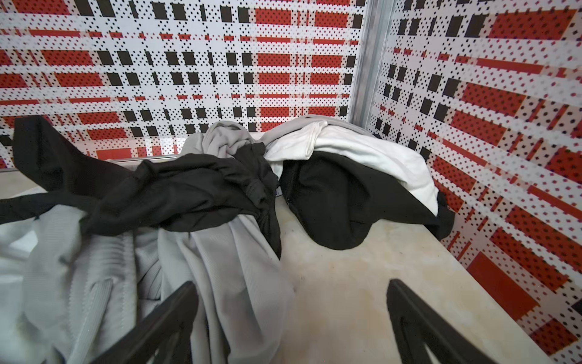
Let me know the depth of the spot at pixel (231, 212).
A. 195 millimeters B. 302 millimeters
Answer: A.
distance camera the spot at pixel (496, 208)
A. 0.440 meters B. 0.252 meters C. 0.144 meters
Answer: B.
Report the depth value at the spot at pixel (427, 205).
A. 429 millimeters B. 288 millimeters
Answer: B.
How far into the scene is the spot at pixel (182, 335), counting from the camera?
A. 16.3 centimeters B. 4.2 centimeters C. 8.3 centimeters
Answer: C.
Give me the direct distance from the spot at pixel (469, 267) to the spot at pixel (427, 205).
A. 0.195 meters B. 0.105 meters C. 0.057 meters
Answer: B.
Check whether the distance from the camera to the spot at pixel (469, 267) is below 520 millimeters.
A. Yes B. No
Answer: A.
